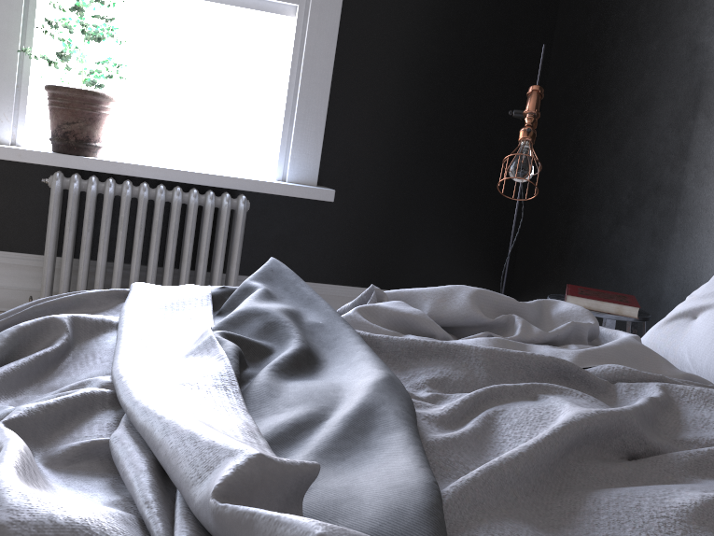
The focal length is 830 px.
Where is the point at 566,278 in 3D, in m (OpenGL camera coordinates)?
(1.18, -0.06, -4.71)

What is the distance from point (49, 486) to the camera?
1042mm

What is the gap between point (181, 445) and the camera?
3.34 ft

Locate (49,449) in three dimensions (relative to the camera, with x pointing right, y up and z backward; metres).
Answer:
(-0.44, -0.26, -1.18)

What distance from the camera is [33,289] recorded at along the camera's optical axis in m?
4.56

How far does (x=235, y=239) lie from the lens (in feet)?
14.6

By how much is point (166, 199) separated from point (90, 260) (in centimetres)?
54

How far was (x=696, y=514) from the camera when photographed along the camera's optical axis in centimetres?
120

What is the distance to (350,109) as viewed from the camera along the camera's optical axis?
16.0ft

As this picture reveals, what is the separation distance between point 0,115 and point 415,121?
233 cm

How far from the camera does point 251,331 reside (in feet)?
5.71

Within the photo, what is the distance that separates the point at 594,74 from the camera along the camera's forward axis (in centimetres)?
463

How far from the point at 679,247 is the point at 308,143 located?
6.77ft

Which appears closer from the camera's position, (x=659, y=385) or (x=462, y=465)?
(x=462, y=465)

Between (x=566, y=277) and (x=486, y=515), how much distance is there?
3744mm

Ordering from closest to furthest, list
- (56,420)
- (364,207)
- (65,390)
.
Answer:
(56,420) → (65,390) → (364,207)

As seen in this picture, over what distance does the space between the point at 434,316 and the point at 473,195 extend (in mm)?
3044

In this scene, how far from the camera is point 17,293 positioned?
4.54 metres

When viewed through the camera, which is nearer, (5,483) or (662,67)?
(5,483)

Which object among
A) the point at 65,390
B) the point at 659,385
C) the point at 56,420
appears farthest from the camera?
the point at 659,385

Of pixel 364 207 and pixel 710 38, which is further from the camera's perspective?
pixel 364 207

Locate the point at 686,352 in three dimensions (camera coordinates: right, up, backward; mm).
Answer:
(966, -247, -2446)

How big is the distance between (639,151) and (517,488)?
10.7ft
